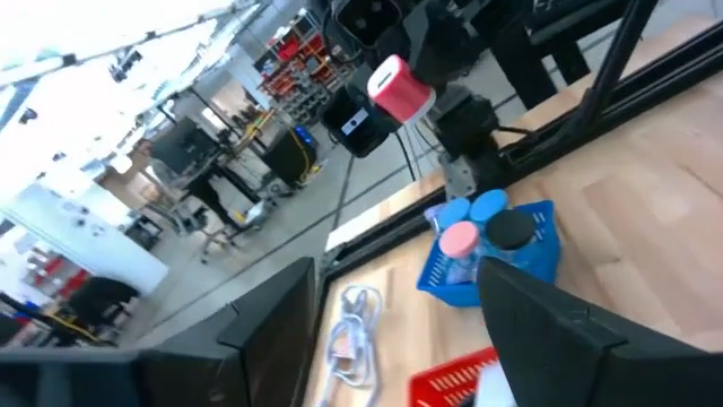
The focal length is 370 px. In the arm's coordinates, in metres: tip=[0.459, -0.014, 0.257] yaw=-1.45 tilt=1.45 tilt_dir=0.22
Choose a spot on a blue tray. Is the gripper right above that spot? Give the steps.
Blue tray: pixel (458, 294)
Spot straight below the gripper: below the image
Gap right in the image ~ -0.062 m
Gap up in the image ~ 0.232 m
Image right, in the arm's axes = (cos(yaw), sin(yaw)) = (cos(-1.45), sin(-1.45)) = (0.121, -0.993)
Image up, in the arm's axes = (-sin(yaw), cos(yaw)) = (0.993, 0.121)
Move = gap right * image right + gap up * image up = -0.062 * (0.121, -0.993) + 0.232 * (0.993, 0.121) = (0.223, 0.090) m
New position = tip + move = (0.459, -0.014) + (0.223, 0.090) = (0.682, 0.076) m
Length of the move = sqrt(0.223**2 + 0.090**2) = 0.240 m
Lined up (within 0.02 m)? 0.240 >= 0.02, so no
